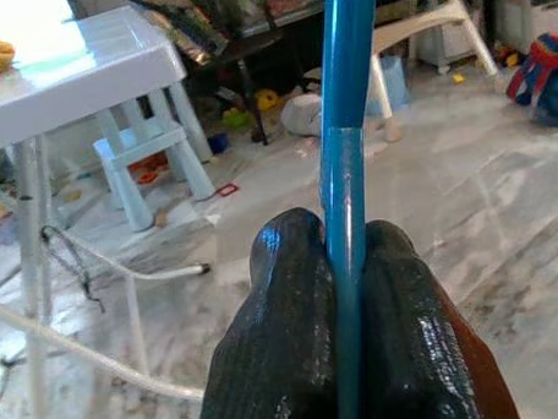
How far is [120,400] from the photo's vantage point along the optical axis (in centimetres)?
115.7

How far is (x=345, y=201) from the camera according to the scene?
3.48 inches

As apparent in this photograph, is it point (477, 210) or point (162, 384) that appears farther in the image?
point (477, 210)

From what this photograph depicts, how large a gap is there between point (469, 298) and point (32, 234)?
0.92 meters

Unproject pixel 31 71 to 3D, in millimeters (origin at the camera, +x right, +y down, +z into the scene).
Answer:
(-319, -176, 650)

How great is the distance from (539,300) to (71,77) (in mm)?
1008

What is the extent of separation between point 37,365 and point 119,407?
0.27 meters

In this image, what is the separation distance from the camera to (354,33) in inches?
3.43

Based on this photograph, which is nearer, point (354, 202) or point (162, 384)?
point (354, 202)

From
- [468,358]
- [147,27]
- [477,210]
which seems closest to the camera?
[468,358]

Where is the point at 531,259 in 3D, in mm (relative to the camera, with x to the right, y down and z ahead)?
(612, 120, 1173)

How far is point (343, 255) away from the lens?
0.08 m

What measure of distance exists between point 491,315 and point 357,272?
3.632 ft

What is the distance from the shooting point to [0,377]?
134.0 centimetres

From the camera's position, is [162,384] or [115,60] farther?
[162,384]

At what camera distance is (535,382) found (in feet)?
2.96

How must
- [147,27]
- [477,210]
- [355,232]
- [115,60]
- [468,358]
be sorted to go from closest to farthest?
[468,358], [355,232], [115,60], [147,27], [477,210]

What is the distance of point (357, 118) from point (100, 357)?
0.96m

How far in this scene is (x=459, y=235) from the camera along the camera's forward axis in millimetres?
1315

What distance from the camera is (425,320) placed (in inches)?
2.51

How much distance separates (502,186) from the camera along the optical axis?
144.9cm

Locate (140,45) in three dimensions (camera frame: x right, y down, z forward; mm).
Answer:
(-165, -193, 599)
